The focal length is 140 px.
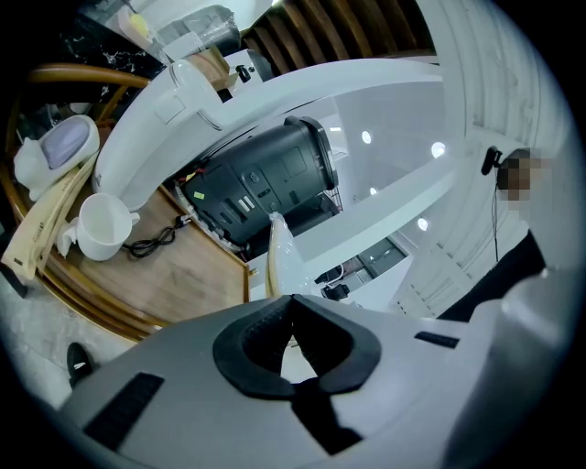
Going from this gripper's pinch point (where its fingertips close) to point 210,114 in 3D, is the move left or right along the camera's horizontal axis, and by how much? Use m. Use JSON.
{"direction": "left", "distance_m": 0.116}

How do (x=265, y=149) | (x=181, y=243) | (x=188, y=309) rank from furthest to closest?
(x=265, y=149) → (x=181, y=243) → (x=188, y=309)

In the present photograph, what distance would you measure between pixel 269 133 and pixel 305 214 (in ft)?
2.498

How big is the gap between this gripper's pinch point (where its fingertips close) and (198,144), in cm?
25.8

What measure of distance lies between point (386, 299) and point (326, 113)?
18.795 ft

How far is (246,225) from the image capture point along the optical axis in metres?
0.951

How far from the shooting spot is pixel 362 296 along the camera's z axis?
4.662 m

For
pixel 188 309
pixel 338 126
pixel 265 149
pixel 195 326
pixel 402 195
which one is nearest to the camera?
pixel 195 326

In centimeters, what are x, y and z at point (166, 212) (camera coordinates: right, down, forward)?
(-32.1, -4.8, 27.9)

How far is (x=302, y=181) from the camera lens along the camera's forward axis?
875 millimetres

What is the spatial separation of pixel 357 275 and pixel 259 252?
5.727 m

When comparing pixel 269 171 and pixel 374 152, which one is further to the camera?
pixel 374 152

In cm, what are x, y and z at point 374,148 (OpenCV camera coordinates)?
(287.8, -286.4, 396.7)

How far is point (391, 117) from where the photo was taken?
2727mm

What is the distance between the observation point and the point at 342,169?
16.478ft

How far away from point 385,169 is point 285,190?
493.2 centimetres

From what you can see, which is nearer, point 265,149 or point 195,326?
point 195,326

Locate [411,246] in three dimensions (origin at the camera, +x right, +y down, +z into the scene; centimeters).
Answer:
(482.6, 64.3, 454.7)

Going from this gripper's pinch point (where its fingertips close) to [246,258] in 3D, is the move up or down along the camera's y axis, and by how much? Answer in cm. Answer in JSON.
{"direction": "down", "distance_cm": 19.7}

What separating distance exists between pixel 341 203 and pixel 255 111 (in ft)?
19.460

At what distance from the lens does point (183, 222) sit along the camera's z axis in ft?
1.013

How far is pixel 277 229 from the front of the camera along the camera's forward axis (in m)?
0.281

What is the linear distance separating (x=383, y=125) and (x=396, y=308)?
5879mm

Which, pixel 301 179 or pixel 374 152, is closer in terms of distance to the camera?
pixel 301 179

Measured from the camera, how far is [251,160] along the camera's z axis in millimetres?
715

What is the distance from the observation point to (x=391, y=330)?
5.2 centimetres

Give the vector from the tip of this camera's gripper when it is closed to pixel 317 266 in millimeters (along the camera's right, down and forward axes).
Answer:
(152, 171, 748)
